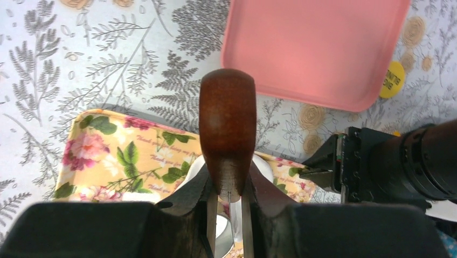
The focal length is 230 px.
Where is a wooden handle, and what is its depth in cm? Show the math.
Position in the image: (227, 91)
Edges: (200, 134), (254, 135)
Size in pixels = sqrt((254 - 200)^2 + (135 - 134)^2) = 54 px
True size: about 1.6 cm
Distance from the camera = focal length * true size / size in pixels = 230 * 1.6 / 54 = 6.8 cm
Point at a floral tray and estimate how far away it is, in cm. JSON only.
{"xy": [130, 155], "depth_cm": 25.1}
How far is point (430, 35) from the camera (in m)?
0.322
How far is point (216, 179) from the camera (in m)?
0.091
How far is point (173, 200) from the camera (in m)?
0.078
